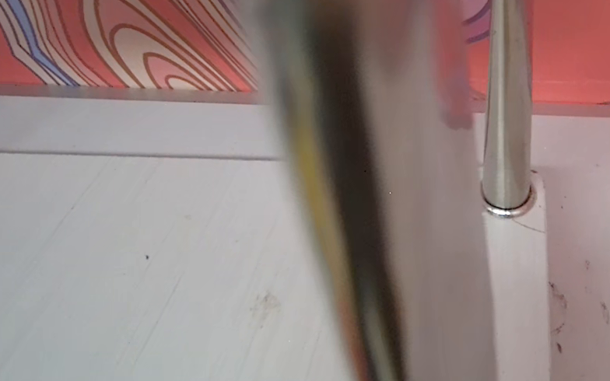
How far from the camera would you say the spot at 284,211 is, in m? 0.308 m.
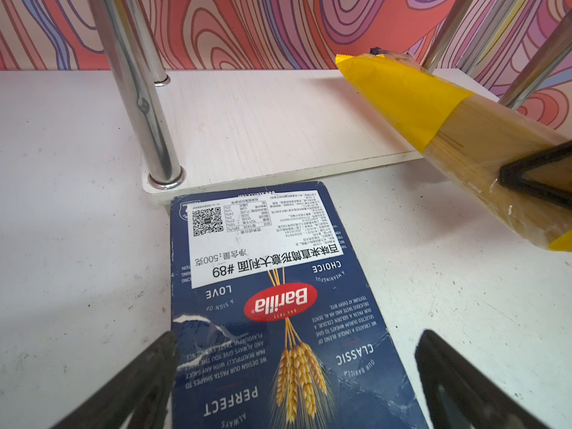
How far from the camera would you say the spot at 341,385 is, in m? 0.144 m.
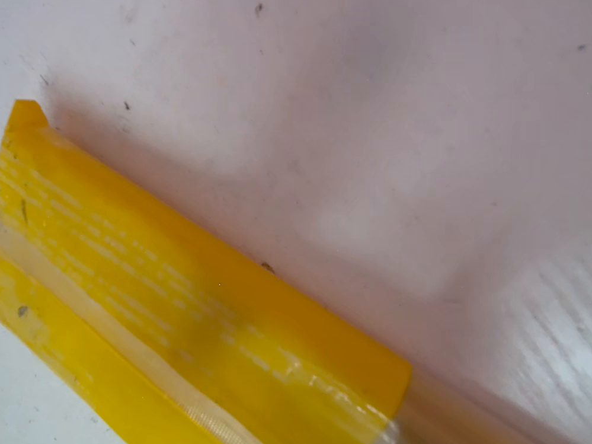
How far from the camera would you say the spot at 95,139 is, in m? 0.142 m.
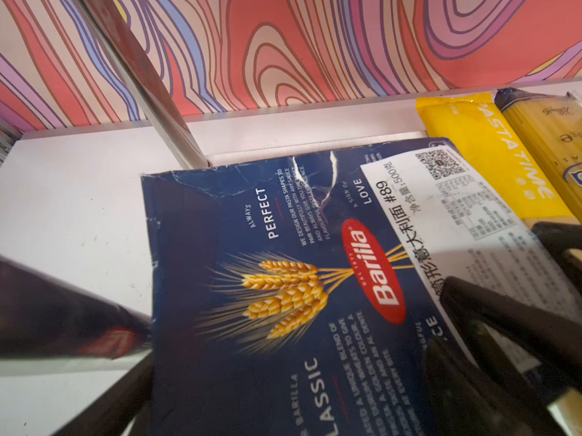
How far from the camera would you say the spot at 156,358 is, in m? 0.086 m.
